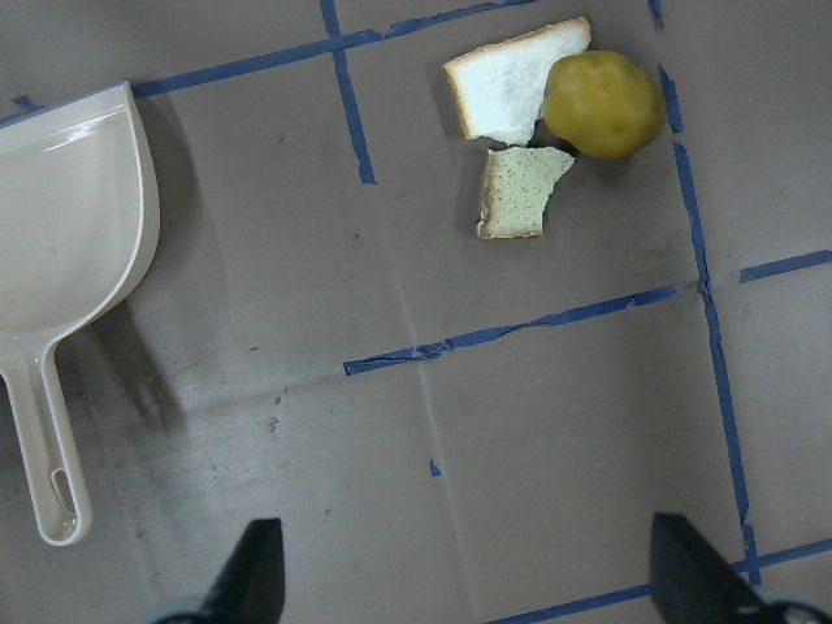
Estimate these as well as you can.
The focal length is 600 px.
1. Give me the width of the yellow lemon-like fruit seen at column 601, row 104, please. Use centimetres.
8.6
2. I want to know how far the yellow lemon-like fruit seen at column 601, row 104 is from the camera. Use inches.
15.9
